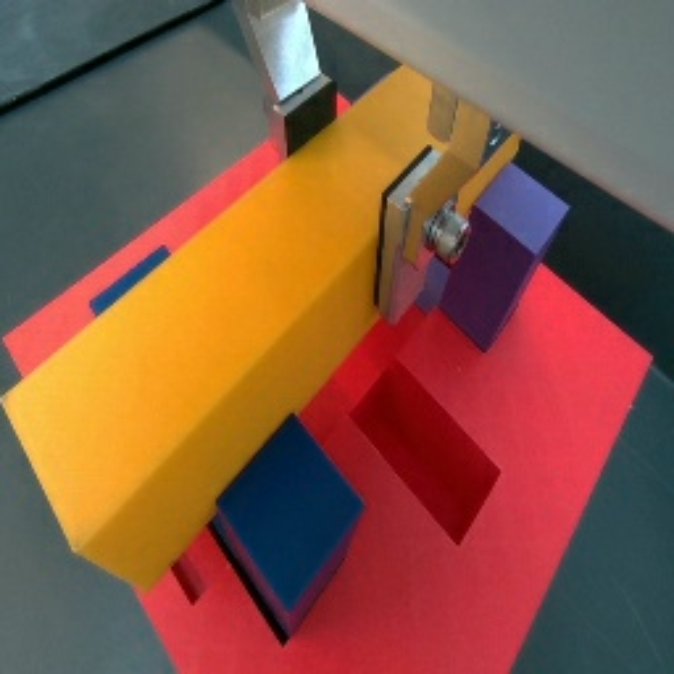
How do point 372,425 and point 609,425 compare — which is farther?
point 372,425

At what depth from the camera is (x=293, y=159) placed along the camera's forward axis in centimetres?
12.9

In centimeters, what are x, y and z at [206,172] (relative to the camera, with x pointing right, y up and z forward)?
(-9.8, 9.8, 32.6)

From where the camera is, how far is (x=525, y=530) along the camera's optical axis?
0.554 feet

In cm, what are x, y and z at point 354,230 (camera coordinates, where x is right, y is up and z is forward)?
(0.7, 2.3, 11.7)

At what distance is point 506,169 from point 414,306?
71mm

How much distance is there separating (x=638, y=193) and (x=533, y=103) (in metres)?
0.016

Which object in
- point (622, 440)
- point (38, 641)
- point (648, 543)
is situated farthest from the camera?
point (622, 440)

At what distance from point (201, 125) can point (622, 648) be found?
1.275 ft

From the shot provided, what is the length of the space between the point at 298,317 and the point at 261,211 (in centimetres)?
2.9

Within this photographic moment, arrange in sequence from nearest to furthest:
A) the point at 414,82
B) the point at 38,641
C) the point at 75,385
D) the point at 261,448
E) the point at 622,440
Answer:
the point at 75,385 < the point at 261,448 < the point at 414,82 < the point at 38,641 < the point at 622,440

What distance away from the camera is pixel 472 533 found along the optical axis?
16.8 cm

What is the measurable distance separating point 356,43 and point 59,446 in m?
0.334

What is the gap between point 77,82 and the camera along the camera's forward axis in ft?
1.198

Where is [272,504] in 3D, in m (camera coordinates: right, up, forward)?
(-0.016, -0.035, 0.114)

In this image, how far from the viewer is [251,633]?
148mm

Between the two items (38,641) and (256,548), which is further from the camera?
(38,641)

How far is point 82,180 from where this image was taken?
315 millimetres

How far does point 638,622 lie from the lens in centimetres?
20.8

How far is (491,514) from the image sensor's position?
17.1 cm

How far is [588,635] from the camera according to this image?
0.204m

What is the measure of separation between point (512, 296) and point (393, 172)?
0.080 m

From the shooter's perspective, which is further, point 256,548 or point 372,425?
point 372,425
